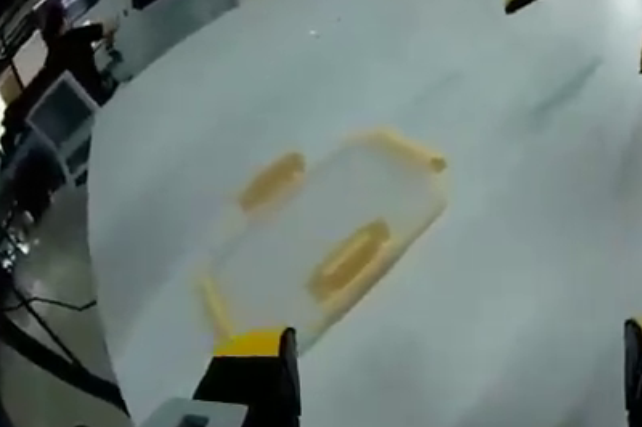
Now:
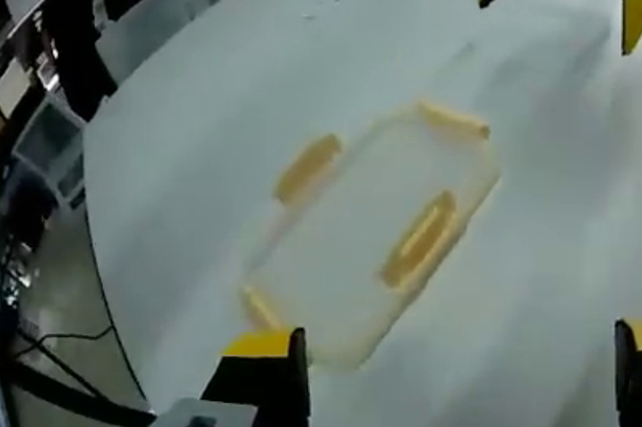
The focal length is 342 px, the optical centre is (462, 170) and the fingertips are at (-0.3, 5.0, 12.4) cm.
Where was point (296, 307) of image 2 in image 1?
[243, 306]
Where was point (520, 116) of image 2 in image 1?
[486, 148]
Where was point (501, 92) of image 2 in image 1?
[472, 124]
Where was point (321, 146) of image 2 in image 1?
[285, 164]
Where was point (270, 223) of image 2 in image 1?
[234, 228]
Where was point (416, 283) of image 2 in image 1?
[346, 299]
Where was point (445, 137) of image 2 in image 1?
[399, 166]
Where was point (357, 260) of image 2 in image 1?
[293, 272]
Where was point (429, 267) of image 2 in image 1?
[362, 286]
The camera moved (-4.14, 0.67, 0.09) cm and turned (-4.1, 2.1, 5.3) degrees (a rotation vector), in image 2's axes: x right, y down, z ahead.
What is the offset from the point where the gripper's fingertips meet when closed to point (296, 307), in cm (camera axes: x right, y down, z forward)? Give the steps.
Same point in image 1: (243, 306)
Lens distortion: too large to triangulate
Depth by eye ≈ 18.0 cm
Right of the camera ≈ -10.2 cm
Down from the camera ≈ 8.4 cm
Offset = (right, down, depth) − fingertips = (-10.2, 8.4, 18.0) − (-0.3, 5.0, 12.4) = (-9.9, 3.4, 5.6) cm
If I closed now, would that point be between the fingertips? no
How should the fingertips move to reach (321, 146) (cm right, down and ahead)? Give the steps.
Same point in image 1: (285, 164)
Lens distortion: too large to triangulate
Depth by eye ≈ 21.4 cm
Right of the camera ≈ -9.4 cm
Down from the camera ≈ -1.6 cm
Offset = (right, down, depth) − fingertips = (-9.4, -1.6, 21.4) − (-0.3, 5.0, 12.4) = (-9.1, -6.6, 9.0) cm
If I closed now, would that point be between the fingertips? no
